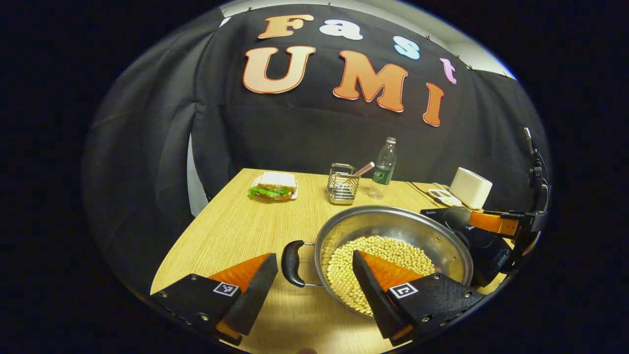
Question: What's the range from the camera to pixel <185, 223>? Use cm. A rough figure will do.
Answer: 53 centimeters

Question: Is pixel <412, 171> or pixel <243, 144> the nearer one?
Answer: Pixel <243, 144>

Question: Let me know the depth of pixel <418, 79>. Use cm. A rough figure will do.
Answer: 52 centimeters

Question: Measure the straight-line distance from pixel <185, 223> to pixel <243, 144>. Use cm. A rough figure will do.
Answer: 52 centimeters

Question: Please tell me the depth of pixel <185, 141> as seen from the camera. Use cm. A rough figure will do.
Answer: 51 centimeters

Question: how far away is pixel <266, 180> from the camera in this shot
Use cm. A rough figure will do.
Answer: 40 centimeters

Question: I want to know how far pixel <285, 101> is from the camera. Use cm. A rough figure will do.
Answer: 58 centimeters

